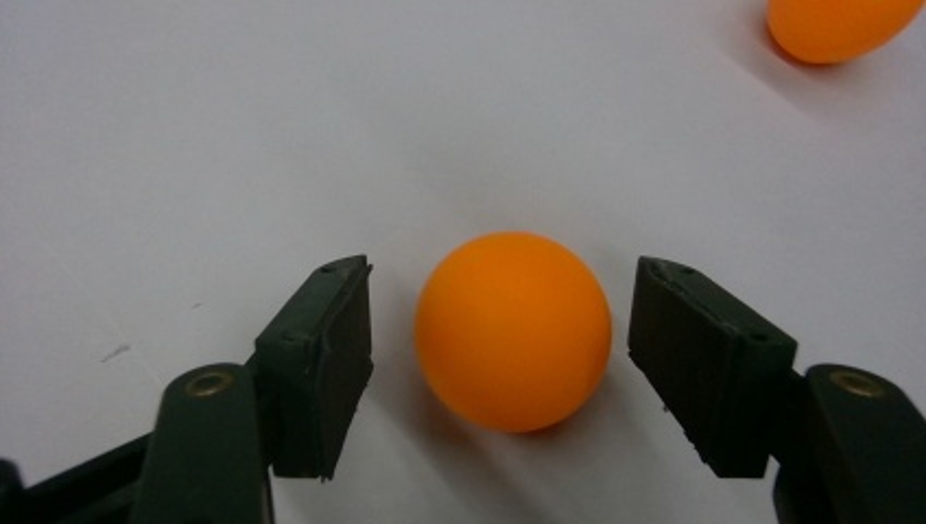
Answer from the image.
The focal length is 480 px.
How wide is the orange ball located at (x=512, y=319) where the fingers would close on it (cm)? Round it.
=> Around 4 centimetres across.
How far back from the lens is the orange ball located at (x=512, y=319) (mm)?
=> I'd say 83 millimetres.
